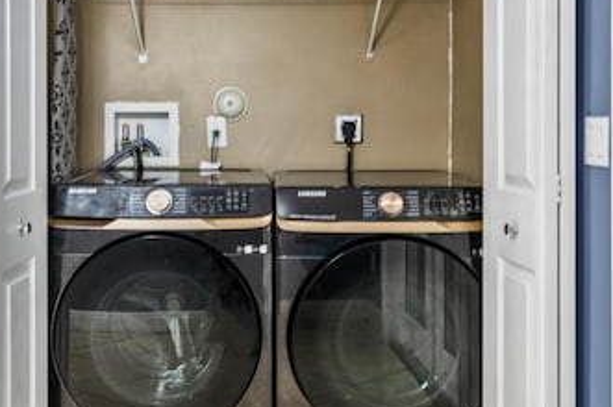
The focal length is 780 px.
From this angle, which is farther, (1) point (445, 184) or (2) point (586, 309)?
(1) point (445, 184)

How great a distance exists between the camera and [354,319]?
227cm

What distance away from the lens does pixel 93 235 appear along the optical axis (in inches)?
86.5

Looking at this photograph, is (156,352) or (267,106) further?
(267,106)

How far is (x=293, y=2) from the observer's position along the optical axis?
2.81 metres

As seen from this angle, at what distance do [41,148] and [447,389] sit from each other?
1.32 m

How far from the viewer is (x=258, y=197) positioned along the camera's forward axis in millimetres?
2250

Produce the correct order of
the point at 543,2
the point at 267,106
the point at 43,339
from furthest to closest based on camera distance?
the point at 267,106 → the point at 43,339 → the point at 543,2

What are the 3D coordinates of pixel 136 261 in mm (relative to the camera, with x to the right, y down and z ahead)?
(-489, 167, 2216)

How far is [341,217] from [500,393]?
24.3 inches

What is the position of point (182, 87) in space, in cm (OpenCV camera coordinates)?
(-46, -43, 280)

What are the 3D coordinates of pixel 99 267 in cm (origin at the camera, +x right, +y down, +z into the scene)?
(-59, 18, 220)

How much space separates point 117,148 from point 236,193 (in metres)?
0.75

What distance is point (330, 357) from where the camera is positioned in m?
2.28

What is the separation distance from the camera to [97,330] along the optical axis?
2218 mm

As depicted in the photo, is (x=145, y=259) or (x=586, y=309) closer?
(x=586, y=309)

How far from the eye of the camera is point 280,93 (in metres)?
2.84

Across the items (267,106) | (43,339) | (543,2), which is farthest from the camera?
(267,106)

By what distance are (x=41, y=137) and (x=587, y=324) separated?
1.45m

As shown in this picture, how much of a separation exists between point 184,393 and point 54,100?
37.7 inches

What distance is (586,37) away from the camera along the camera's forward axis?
5.96 feet

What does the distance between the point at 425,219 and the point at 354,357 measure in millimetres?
444

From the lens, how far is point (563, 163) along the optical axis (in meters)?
1.83
